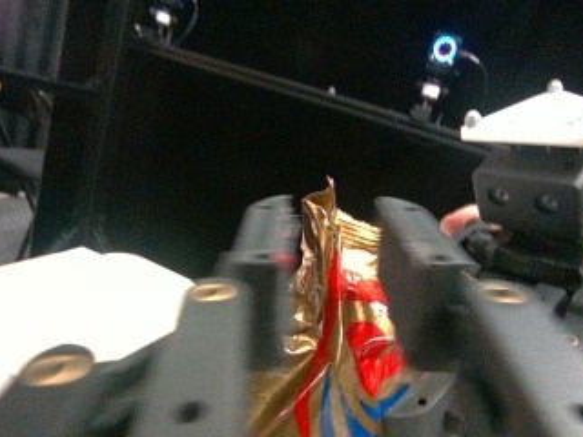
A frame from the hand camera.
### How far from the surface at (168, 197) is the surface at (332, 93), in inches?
25 inches

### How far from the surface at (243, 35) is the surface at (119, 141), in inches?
22 inches

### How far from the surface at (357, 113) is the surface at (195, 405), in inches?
43 inches

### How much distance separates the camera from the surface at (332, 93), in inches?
44 inches

